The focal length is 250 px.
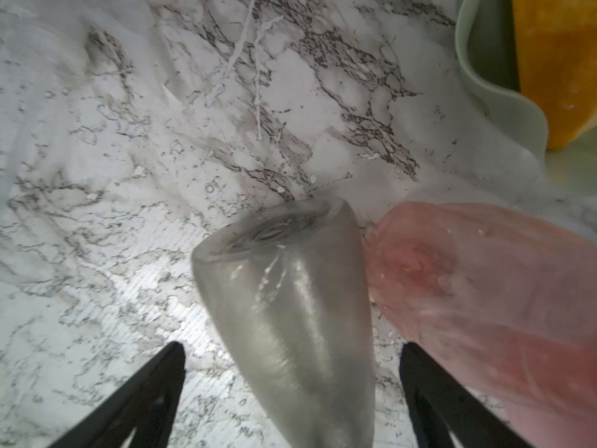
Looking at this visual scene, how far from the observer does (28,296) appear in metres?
0.159

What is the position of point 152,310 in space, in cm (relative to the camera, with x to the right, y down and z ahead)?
(-9.8, 5.4, 16.7)

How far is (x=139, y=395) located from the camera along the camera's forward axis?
0.070 metres

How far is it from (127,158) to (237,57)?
9.5cm

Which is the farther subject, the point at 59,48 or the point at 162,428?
the point at 59,48

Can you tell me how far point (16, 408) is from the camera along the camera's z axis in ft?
0.531

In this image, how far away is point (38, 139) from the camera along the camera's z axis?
15.3cm

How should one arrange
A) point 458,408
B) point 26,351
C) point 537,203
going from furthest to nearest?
point 537,203
point 26,351
point 458,408

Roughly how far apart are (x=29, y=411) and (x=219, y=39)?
258 millimetres

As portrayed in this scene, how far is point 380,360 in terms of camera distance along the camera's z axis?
0.613ft

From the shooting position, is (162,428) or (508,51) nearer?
(162,428)

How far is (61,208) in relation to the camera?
157 mm

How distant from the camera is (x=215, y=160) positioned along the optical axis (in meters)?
0.166

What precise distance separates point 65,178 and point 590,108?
301 mm

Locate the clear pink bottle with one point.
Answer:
[488,291]

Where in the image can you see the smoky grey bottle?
[286, 310]

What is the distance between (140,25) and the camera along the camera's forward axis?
6.12 inches

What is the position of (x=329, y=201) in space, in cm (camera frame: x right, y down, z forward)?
(2.1, -1.5, 17.3)

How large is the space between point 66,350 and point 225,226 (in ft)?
0.418
